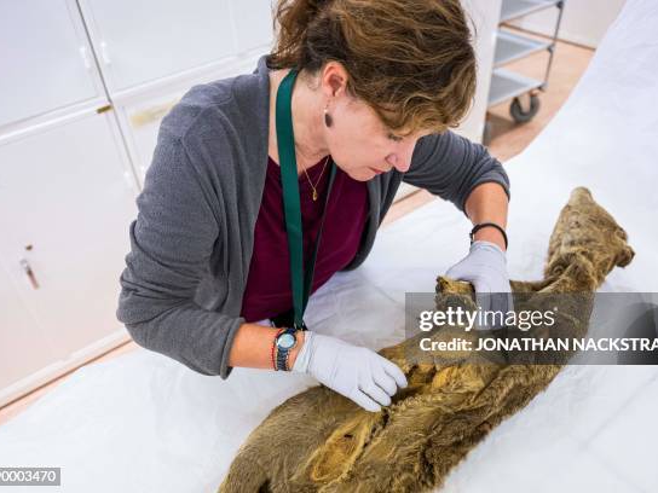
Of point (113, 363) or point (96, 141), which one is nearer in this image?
point (113, 363)

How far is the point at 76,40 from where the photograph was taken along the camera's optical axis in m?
1.57

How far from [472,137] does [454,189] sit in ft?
5.38

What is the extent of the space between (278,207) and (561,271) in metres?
0.74

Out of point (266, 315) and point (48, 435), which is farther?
point (266, 315)

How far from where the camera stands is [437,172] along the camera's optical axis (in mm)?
1450

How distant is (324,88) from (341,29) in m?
0.11

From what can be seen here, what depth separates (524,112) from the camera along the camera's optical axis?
3496mm

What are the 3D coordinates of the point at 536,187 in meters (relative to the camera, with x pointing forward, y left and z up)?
(1.79, -0.70, 0.20)

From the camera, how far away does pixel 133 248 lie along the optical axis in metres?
1.02

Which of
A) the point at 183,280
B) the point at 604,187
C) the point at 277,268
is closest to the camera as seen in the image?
the point at 183,280

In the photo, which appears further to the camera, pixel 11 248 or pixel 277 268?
pixel 11 248

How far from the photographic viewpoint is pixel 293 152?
109cm

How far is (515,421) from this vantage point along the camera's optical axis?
1151 millimetres

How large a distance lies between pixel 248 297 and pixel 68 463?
0.52m

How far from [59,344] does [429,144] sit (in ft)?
5.24

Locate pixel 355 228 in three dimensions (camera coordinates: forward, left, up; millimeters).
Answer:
(1361, -67, 45)

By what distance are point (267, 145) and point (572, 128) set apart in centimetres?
124

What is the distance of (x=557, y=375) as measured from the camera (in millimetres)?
1194

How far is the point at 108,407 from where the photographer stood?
1.22 meters

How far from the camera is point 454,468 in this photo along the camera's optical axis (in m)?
1.05

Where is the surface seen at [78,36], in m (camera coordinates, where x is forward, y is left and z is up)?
(1.57, 0.74, 0.62)

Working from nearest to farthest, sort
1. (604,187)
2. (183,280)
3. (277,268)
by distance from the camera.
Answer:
(183,280) < (277,268) < (604,187)
